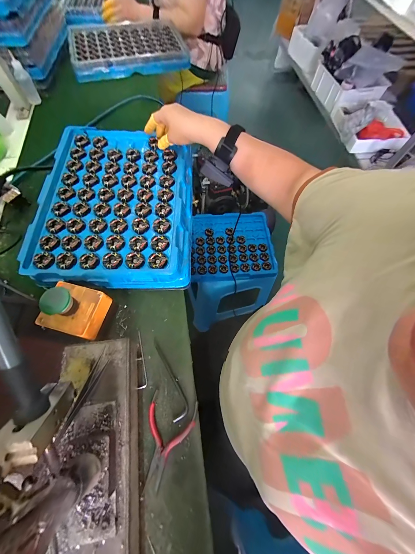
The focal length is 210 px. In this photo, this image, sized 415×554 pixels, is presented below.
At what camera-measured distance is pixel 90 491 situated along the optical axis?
20.0 cm

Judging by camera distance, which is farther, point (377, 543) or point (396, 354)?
point (377, 543)

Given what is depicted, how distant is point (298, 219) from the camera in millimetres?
335

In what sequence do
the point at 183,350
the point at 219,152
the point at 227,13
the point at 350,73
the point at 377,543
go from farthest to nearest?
the point at 350,73 > the point at 227,13 > the point at 219,152 > the point at 183,350 > the point at 377,543

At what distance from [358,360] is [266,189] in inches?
12.60

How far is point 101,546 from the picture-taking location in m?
0.206

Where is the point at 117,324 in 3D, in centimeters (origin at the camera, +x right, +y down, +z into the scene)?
(-15.8, 8.5, 35.6)

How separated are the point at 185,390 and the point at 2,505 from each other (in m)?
0.218

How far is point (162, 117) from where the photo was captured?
42.5cm

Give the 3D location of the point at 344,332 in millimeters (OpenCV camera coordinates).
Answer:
(134, 56, 202)

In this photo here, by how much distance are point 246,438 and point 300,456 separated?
0.331 ft

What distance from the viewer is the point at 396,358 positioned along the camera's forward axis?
0.094 meters

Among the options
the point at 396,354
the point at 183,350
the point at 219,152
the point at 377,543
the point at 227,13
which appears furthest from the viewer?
the point at 227,13

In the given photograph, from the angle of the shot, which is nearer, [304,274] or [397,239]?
[397,239]

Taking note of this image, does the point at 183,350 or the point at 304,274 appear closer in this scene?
the point at 304,274

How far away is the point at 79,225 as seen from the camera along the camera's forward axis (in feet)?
1.280

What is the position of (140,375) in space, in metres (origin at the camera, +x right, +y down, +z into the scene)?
(-0.108, 0.160, 0.323)

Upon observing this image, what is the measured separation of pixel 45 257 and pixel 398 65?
6.515 ft

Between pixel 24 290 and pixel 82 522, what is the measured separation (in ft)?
1.182

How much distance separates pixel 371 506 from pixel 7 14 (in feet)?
3.657

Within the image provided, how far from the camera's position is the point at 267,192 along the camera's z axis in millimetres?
405

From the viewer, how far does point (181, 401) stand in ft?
1.014

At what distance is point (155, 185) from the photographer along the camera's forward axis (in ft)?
1.441
